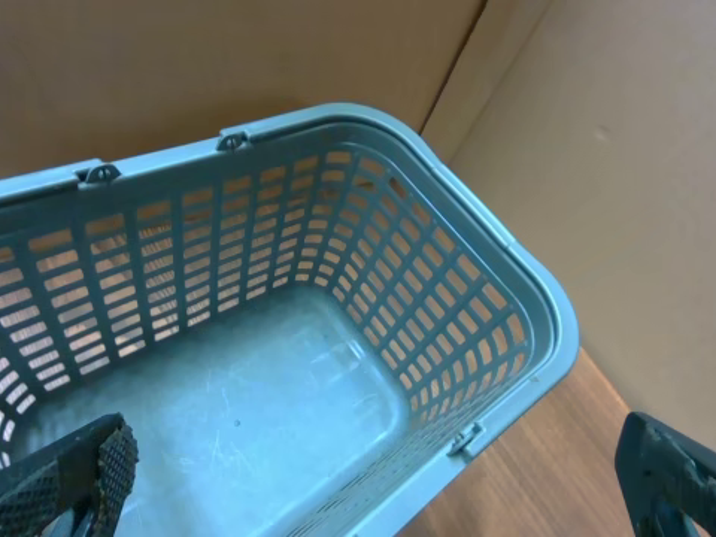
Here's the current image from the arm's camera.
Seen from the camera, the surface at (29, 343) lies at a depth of 39.7 centimetres.
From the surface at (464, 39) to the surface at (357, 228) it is 33.8 centimetres.
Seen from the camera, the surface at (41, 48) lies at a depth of 42.1 centimetres.
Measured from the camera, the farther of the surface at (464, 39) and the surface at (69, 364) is the surface at (464, 39).
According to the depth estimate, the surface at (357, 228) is 53.3 centimetres from the camera.
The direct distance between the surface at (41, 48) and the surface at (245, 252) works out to 24.6 centimetres.
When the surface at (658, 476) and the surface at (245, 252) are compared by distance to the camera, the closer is the surface at (658, 476).
